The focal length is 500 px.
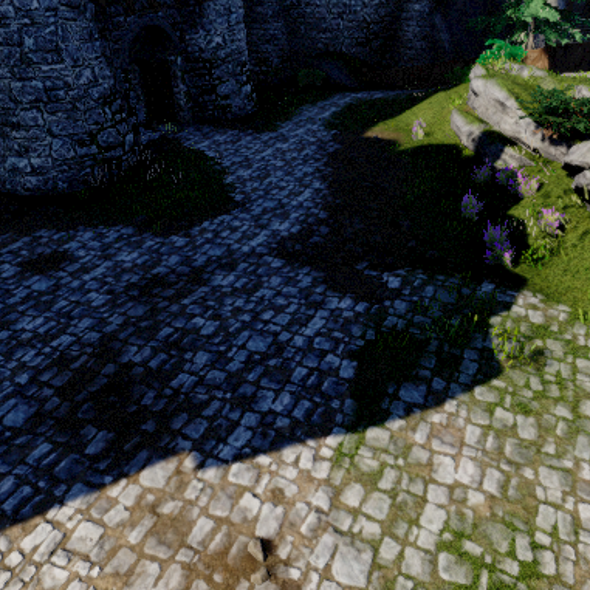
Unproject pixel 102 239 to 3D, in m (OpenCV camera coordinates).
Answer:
(-4.97, -1.51, 12.84)

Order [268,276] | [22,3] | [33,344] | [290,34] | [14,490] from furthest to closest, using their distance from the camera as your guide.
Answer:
[290,34]
[22,3]
[268,276]
[33,344]
[14,490]

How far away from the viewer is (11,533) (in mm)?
6527

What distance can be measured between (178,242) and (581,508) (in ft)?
32.3

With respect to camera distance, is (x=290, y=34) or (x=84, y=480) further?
(x=290, y=34)

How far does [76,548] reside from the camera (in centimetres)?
636

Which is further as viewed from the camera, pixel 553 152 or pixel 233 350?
pixel 553 152

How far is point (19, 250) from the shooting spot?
40.8ft

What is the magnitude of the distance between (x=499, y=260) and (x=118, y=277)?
8868 mm

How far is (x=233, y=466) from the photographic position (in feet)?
23.3

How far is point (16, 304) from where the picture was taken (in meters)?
10.7

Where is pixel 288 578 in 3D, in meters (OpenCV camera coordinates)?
(-0.06, 3.10, 6.01)

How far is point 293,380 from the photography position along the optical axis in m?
8.33

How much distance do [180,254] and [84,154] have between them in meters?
5.66

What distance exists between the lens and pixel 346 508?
6623 millimetres

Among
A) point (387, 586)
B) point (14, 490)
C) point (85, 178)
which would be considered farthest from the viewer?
point (85, 178)

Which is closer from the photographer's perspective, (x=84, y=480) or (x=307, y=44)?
(x=84, y=480)

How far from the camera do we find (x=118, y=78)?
649 inches

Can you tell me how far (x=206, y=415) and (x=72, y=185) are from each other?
10544 millimetres

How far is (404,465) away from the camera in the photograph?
23.2 feet

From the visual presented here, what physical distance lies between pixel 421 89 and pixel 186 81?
41.1 ft

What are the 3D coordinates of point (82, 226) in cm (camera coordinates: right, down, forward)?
(-574, -191, 1337)

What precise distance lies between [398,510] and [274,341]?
3.53 meters
